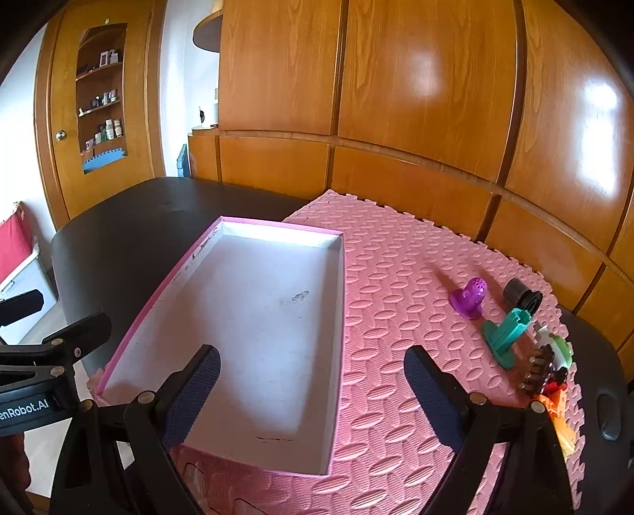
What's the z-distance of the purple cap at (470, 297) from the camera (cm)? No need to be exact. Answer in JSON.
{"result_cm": 27}
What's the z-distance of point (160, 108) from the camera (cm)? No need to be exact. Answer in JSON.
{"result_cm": 129}
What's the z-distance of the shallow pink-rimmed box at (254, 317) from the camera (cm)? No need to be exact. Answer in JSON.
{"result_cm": 25}
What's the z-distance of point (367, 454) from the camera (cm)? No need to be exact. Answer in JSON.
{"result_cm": 15}
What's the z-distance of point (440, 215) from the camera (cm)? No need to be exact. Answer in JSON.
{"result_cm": 47}
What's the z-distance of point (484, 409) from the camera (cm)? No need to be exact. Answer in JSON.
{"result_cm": 6}
